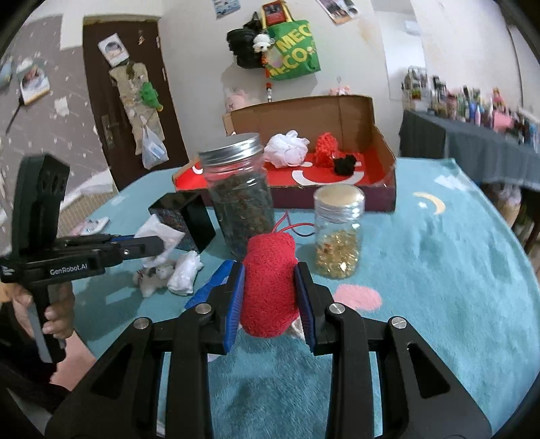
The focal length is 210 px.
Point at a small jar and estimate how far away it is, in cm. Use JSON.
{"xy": [340, 205], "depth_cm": 14.5}
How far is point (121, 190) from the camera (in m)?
1.202
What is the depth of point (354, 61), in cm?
97.4
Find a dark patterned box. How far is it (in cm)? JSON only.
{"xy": [182, 211], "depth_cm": 22.0}
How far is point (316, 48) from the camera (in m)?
1.005
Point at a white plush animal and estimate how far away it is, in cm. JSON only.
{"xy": [151, 279], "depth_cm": 20.1}
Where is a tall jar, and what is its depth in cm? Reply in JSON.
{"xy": [233, 162], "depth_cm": 15.6}
